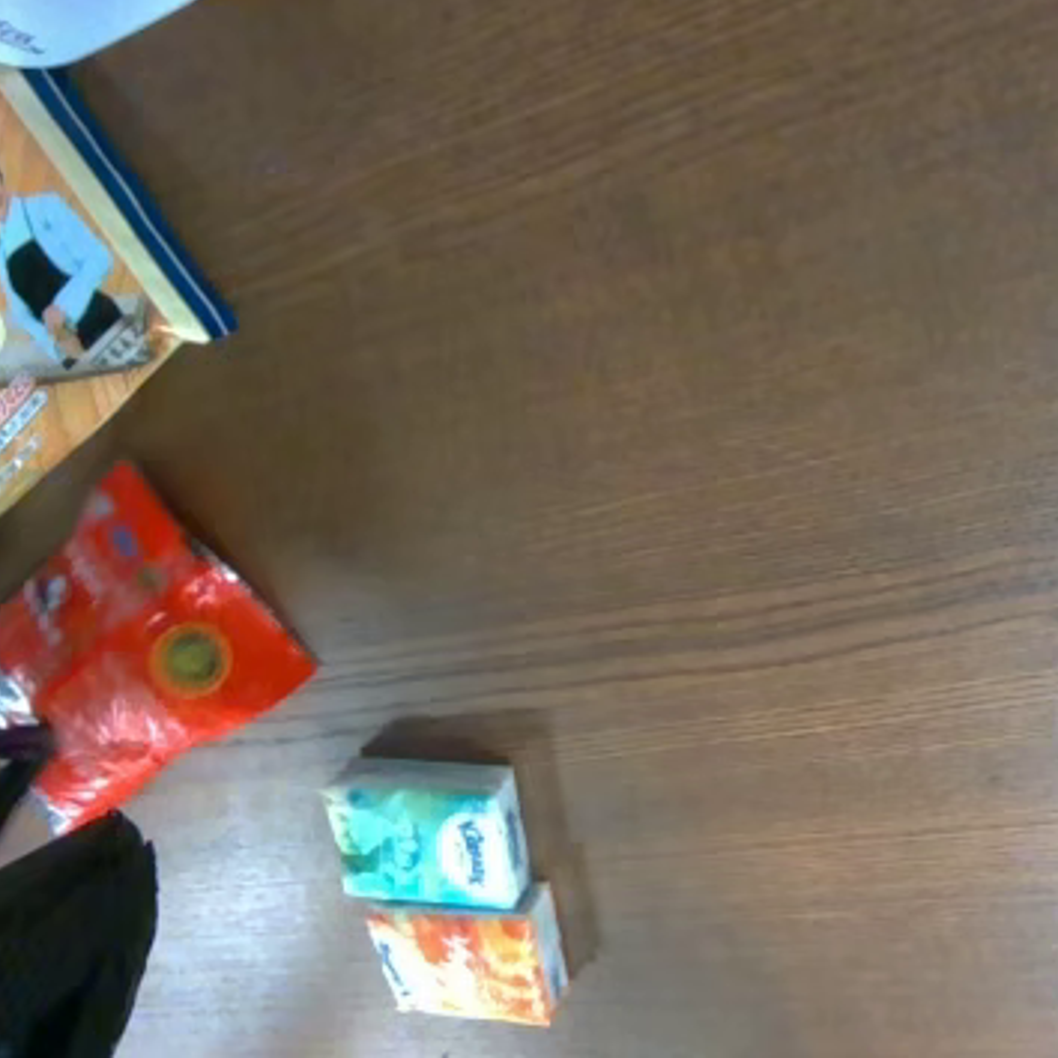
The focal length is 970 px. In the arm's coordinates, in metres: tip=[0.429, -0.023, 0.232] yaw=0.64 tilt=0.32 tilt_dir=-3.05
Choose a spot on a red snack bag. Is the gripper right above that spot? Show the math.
Red snack bag: at (132, 653)
Where the gripper would land: (815, 441)
Offset right in the image ≈ -0.260 m
Offset up in the image ≈ -0.095 m
Image right, in the arm's axes = (cos(yaw), sin(yaw)) = (cos(0.64), sin(0.64)) = (0.802, 0.597)
Image up, in the arm's axes = (-sin(yaw), cos(yaw)) = (-0.597, 0.802)
Move = offset right × image right + offset up × image up = -0.260 × (0.802, 0.597) + (-0.095) × (-0.597, 0.802) = (-0.152, -0.231) m
New position = tip + move = (0.429, -0.023) + (-0.152, -0.231) = (0.277, -0.254) m
Distance to move = √((-0.152)² + (-0.231)²) = 0.277 m
Lined up (within 0.02 m)? 0.277 ≥ 0.02, so no
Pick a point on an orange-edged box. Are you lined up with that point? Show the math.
Orange-edged box: at (473, 963)
Where the gripper would land: (815, 441)
Offset right in the image ≈ -0.120 m
Offset up in the image ≈ -0.213 m
Image right, in the arm's axes = (cos(yaw), sin(yaw)) = (cos(0.64), sin(0.64)) = (0.802, 0.597)
Image up, in the arm's axes = (-sin(yaw), cos(yaw)) = (-0.597, 0.802)
Move = offset right × image right + offset up × image up = -0.120 × (0.802, 0.597) + (-0.213) × (-0.597, 0.802) = (0.031, -0.242) m
New position = tip + move = (0.429, -0.023) + (0.031, -0.242) = (0.460, -0.265) m
Distance to move = √(0.031² + (-0.242)²) = 0.244 m
Lined up (within 0.02 m)? 0.244 ≥ 0.02, so no
